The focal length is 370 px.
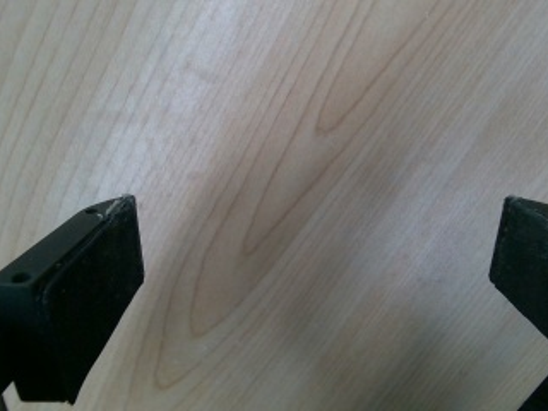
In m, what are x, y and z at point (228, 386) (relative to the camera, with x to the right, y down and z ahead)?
(-0.018, 0.072, 0.147)

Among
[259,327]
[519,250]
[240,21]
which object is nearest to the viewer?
[519,250]

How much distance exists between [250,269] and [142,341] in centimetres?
5.2

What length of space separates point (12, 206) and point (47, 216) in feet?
0.042

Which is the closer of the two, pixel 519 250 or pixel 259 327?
pixel 519 250

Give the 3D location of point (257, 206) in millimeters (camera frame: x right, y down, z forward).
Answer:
(-6, 0, 132)

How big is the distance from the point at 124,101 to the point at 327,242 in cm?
8.6

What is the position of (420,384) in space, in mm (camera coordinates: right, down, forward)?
(58, 71, 146)

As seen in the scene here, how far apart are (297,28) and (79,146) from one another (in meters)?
0.084

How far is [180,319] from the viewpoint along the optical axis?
0.141 m

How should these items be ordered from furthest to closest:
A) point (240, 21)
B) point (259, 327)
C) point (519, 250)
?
point (259, 327), point (240, 21), point (519, 250)

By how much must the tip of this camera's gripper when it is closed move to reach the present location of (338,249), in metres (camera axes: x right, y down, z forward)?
(0.012, 0.009, 0.022)

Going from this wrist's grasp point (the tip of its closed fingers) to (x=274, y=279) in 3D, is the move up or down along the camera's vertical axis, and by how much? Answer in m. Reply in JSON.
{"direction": "down", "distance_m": 0.021}

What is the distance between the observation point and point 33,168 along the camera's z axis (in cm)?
13.1

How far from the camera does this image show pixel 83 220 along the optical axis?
78mm

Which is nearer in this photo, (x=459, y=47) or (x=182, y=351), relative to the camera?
(x=459, y=47)

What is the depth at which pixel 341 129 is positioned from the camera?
12.6cm

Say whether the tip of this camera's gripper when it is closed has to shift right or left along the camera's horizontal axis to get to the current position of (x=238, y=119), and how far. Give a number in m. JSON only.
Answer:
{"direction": "left", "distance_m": 0.023}

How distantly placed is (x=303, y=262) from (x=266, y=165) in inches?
1.50

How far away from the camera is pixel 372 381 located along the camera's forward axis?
14.6 cm

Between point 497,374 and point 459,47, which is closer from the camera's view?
point 459,47

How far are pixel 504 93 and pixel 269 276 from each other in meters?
0.102

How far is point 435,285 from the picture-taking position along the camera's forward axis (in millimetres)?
137

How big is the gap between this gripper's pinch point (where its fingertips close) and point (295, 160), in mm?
27

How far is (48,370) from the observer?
0.203ft

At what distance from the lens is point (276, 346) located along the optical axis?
0.143 metres

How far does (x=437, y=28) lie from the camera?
118 millimetres
